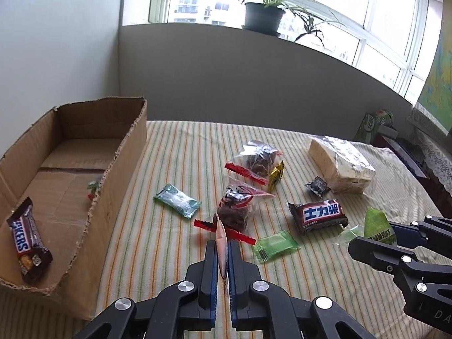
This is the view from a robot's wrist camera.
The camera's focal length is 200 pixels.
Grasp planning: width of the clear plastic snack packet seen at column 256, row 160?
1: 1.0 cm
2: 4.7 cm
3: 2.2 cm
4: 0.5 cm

2

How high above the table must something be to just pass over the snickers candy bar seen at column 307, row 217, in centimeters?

1.7 cm

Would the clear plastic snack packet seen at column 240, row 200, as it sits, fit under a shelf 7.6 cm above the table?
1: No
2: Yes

2

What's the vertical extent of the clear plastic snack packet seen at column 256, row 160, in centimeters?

2.6 cm

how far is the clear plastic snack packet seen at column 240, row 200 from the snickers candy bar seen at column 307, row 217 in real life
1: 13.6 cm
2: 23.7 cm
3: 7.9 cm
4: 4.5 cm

3

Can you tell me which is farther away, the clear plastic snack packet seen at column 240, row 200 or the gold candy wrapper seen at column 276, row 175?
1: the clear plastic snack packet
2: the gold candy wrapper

2

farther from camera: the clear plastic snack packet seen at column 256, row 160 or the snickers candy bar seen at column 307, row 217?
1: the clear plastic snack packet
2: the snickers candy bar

1

